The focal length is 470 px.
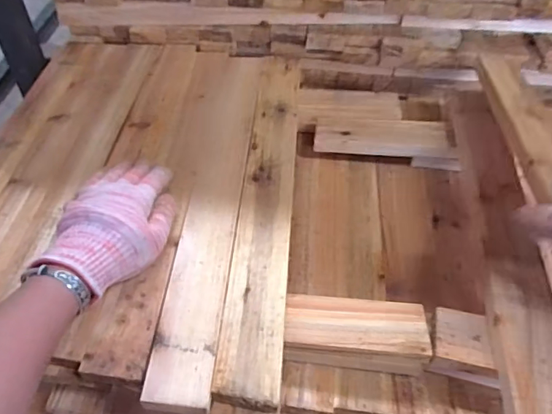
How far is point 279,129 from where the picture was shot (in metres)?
0.576

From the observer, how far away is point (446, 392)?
0.436 m

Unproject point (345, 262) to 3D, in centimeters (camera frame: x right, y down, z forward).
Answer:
(7.4, 6.3, 53.4)

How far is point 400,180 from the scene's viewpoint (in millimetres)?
631

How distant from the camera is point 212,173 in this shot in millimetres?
514

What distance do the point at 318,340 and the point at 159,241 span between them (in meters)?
0.167

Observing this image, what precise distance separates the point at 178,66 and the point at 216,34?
0.088 m

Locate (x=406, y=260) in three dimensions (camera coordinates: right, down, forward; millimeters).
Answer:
(141, 61, 541)

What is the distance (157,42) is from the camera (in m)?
0.718

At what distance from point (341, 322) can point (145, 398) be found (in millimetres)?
190

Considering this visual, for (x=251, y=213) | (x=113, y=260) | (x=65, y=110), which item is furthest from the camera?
(x=65, y=110)

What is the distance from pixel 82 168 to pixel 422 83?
0.511 metres

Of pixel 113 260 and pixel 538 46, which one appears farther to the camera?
pixel 538 46

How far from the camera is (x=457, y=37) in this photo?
71.4 cm

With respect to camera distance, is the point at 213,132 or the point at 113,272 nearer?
the point at 113,272

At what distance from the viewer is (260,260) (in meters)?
0.438

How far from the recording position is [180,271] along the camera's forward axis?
0.423 m

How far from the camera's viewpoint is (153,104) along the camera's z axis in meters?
0.602

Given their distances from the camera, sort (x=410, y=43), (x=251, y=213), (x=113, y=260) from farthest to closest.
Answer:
(x=410, y=43) > (x=251, y=213) > (x=113, y=260)

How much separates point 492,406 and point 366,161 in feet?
1.094

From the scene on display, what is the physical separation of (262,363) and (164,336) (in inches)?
3.32

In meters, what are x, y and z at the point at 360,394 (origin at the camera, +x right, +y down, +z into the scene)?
(0.075, 0.169, 0.429)

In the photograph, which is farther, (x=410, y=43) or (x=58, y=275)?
(x=410, y=43)
